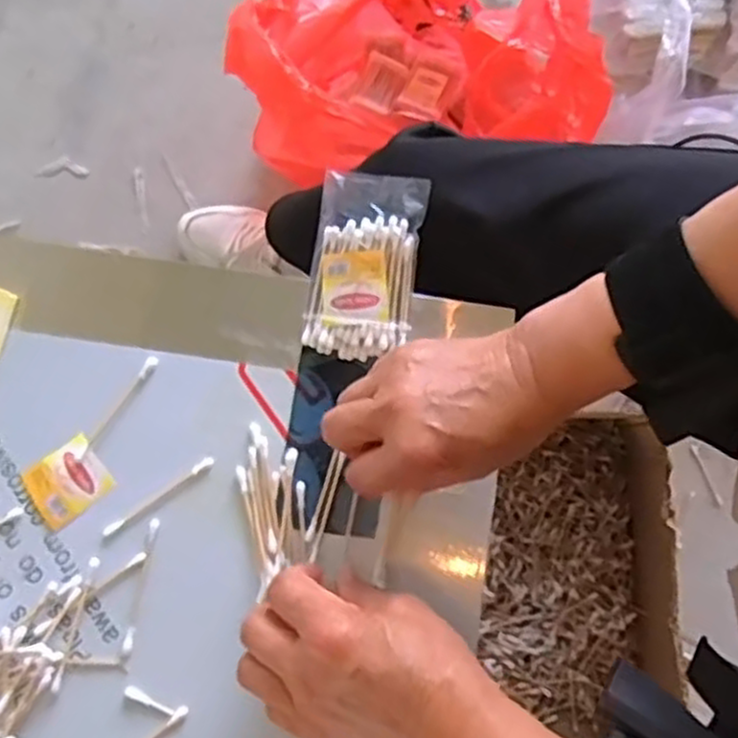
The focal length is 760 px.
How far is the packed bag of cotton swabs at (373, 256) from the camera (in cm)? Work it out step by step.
Opposite edges: (378, 176), (351, 362)
True span: about 11.4 cm
Span in pixels = sqrt((378 - 351)^2 + (362 - 176)^2) = 188 px
Depth = focal length * true span / span in pixels = 760 * 11.4 / 188 = 46.1 cm
